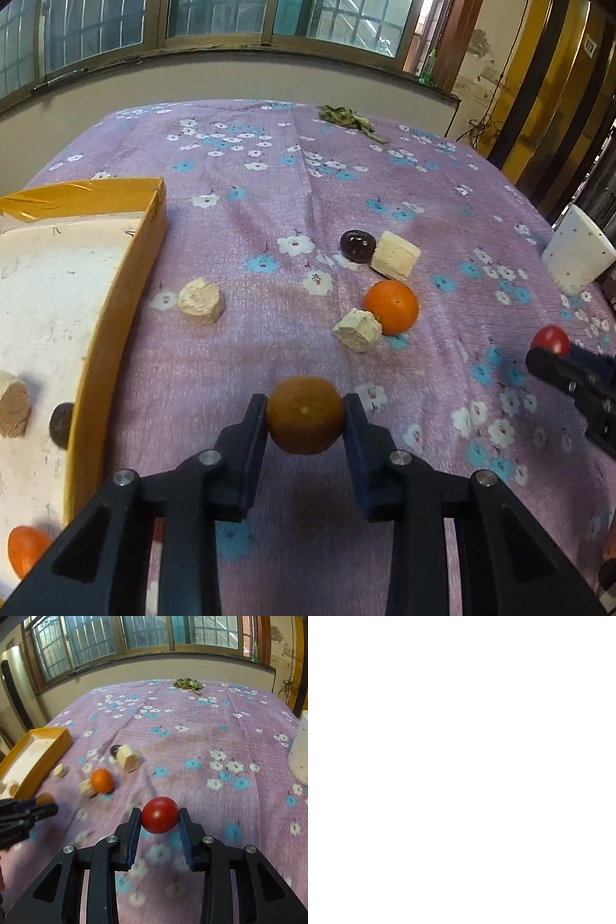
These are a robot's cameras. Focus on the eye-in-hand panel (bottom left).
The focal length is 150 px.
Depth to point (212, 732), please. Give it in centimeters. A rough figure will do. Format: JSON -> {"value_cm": 25}
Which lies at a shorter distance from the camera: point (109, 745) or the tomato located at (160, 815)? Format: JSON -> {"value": "tomato located at (160, 815)"}
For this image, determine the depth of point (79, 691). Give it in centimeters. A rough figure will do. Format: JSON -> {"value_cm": 129}
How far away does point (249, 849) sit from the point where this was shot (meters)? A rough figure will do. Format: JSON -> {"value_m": 0.06}
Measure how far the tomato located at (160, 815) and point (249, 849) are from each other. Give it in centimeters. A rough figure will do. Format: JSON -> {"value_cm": 6}
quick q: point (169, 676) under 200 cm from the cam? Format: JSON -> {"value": true}
